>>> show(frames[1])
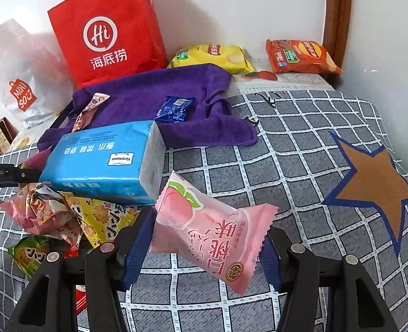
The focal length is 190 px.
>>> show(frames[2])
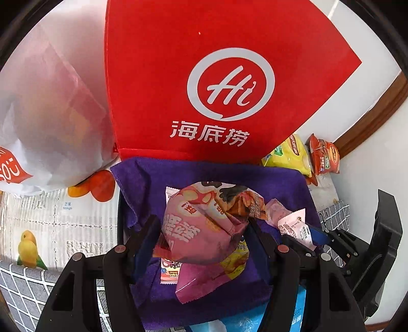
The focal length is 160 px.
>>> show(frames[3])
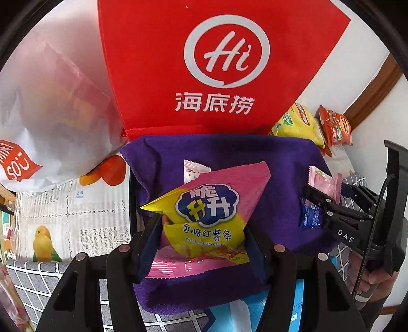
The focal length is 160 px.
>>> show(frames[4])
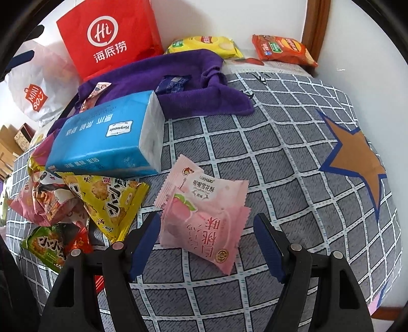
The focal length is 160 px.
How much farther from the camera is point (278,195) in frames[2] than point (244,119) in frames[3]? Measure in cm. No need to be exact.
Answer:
7 cm
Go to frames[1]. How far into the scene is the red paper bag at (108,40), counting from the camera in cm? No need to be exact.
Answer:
Approximately 31 cm
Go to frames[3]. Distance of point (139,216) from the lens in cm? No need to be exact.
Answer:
Approximately 17 cm
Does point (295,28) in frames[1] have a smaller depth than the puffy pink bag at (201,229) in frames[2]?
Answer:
No
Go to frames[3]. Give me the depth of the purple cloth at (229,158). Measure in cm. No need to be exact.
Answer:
Approximately 23 cm
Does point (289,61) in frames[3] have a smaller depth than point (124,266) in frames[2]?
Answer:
No
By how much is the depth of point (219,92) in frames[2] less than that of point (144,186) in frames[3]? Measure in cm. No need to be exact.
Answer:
5 cm
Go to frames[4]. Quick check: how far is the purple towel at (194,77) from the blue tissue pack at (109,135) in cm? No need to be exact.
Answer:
Approximately 19 cm
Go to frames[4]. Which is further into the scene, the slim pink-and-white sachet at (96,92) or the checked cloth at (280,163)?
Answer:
The slim pink-and-white sachet
